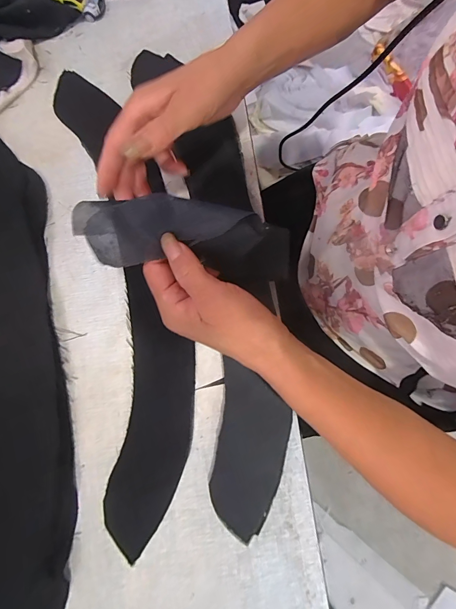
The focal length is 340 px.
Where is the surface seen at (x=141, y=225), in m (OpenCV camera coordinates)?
(-0.061, -0.058, 0.232)

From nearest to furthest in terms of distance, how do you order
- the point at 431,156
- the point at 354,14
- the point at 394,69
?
1. the point at 431,156
2. the point at 354,14
3. the point at 394,69

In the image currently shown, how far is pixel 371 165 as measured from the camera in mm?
367

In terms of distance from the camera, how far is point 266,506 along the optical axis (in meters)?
0.324

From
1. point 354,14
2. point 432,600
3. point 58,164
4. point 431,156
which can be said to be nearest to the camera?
point 431,156

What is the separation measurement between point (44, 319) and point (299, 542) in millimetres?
302

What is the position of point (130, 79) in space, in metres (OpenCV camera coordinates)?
(-0.109, -0.251, 0.341)

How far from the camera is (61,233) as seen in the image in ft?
1.111

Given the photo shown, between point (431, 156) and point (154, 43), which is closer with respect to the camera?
point (431, 156)

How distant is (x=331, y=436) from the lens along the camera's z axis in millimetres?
240

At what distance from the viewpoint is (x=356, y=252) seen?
1.090 ft

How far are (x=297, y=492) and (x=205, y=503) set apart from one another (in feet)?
0.263

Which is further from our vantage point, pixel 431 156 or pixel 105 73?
pixel 105 73

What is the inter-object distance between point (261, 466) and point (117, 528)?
0.138 m

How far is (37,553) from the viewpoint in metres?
0.312

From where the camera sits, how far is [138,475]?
330 millimetres

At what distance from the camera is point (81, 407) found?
0.334 m

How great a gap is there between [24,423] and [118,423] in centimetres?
8.5

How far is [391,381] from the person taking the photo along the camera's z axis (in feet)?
1.253

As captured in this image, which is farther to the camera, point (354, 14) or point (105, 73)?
point (105, 73)

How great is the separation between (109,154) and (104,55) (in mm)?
202

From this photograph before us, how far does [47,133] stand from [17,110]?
47 millimetres

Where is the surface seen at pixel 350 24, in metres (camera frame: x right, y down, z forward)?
(0.109, -0.252, 0.275)
